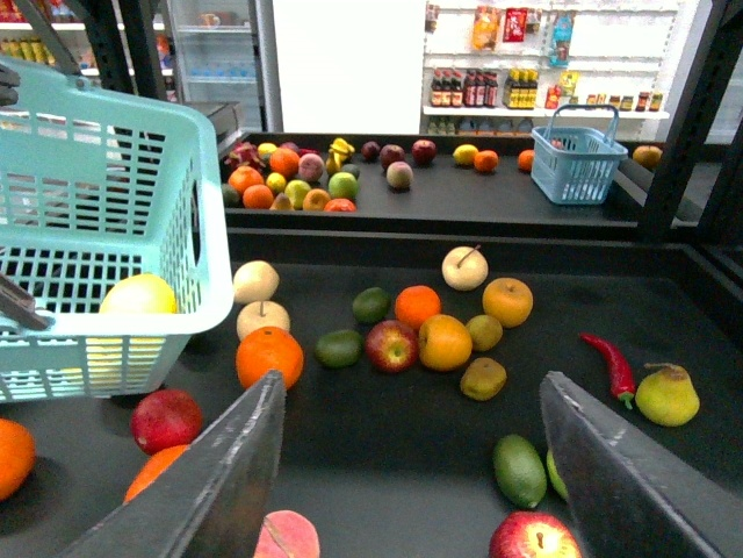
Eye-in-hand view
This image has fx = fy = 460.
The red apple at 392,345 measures 0.08m across.
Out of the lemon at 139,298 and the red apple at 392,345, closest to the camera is the lemon.
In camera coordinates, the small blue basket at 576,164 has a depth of 1.31m.
